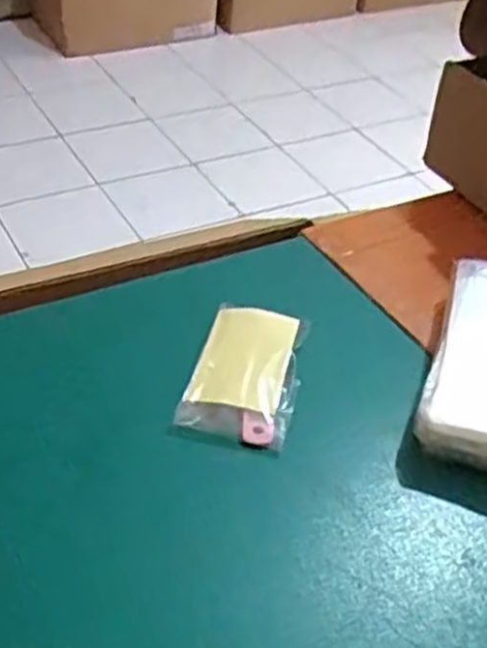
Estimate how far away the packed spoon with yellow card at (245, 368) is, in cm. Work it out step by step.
Opposite edges: (264, 308), (227, 440)
Physical span ≈ 9.2 cm
Span in pixels = √((264 − 227)² + (440 − 308)²) = 137 px
Focal length ≈ 770 px
Distance = focal length × physical span / span in pixels = 770 × 9.2 / 137 = 51.7 cm
